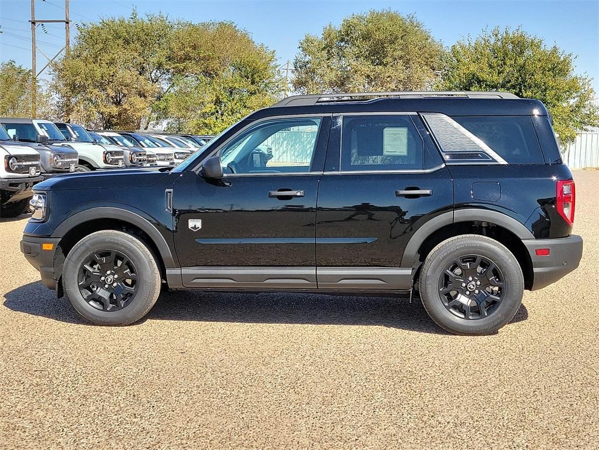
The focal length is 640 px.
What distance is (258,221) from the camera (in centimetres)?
521

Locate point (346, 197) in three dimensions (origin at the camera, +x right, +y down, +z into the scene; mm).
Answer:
(376, -222, 5148)

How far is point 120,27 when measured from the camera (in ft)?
156

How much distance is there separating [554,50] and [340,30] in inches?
894

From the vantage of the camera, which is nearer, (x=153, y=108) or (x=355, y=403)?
(x=355, y=403)

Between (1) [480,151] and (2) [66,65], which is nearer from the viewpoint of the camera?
(1) [480,151]

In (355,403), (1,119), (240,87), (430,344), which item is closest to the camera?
(355,403)

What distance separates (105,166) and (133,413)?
13.6 metres

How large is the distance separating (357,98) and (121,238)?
2314 millimetres

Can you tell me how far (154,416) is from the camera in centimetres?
368

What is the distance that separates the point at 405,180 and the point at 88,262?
2.72 meters

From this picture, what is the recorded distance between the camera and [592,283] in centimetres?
713

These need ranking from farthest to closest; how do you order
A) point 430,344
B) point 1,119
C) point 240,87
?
point 240,87 > point 1,119 > point 430,344

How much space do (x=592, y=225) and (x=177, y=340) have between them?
9516 millimetres

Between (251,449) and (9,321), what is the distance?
330 centimetres

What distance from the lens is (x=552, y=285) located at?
278 inches

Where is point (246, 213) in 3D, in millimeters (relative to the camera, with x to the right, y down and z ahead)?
(-429, -92, 5223)

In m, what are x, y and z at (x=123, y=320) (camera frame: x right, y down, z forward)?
(-1.47, 0.79, 5.39)

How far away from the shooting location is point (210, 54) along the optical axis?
50906 millimetres

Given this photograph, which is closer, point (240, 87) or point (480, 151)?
point (480, 151)

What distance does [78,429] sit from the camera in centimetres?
352

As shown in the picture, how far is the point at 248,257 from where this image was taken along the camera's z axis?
5266mm

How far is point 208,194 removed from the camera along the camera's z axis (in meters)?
5.28
